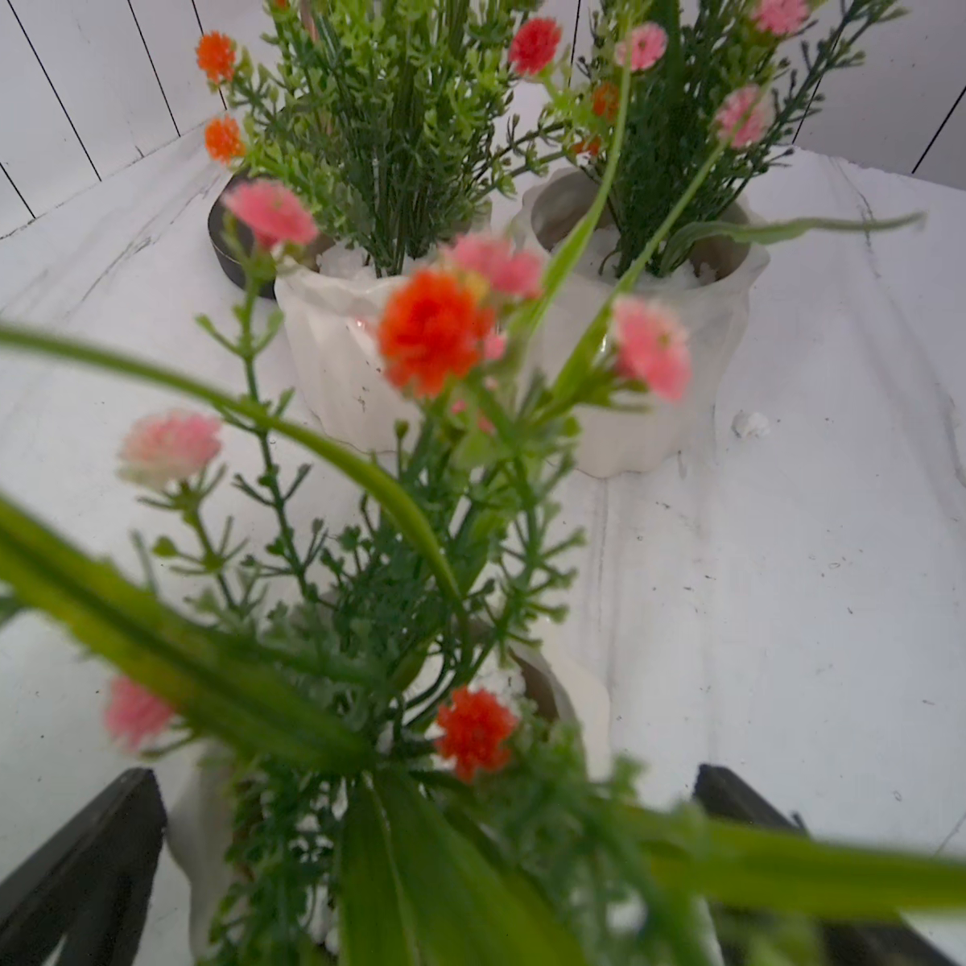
For the TCP to aim directly at the potted gypsophila at 695,72, the required in-plane correction is 72 mm to the right and 114 mm up.
Along where the gripper points, the separation between its tips and the potted gypsophila at 695,72 is 106 mm.
